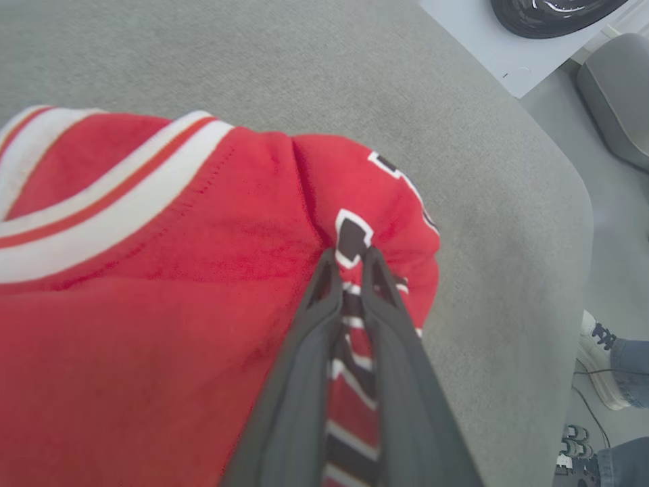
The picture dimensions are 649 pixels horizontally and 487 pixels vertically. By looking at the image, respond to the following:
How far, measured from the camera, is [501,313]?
24.3 centimetres

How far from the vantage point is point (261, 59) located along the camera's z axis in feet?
0.851

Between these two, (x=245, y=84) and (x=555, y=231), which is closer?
(x=245, y=84)

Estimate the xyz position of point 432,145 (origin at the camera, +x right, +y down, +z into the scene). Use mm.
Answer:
(99, -90, 292)

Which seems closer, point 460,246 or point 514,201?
point 460,246

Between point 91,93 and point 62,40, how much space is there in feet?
0.172

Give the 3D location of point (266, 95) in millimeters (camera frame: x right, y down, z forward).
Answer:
(-41, -107, 242)

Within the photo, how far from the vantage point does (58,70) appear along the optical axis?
0.198 meters

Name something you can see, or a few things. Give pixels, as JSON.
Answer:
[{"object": "garment", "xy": [136, 305]}]

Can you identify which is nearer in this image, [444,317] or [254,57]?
[444,317]

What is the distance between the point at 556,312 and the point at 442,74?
11.35 inches

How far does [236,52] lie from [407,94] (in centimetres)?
16.1

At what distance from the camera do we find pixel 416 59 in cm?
35.6

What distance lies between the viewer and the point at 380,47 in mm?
337

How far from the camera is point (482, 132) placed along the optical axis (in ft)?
1.124

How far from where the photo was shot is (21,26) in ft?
0.683

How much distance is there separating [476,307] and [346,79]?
0.221m

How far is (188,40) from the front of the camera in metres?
0.245
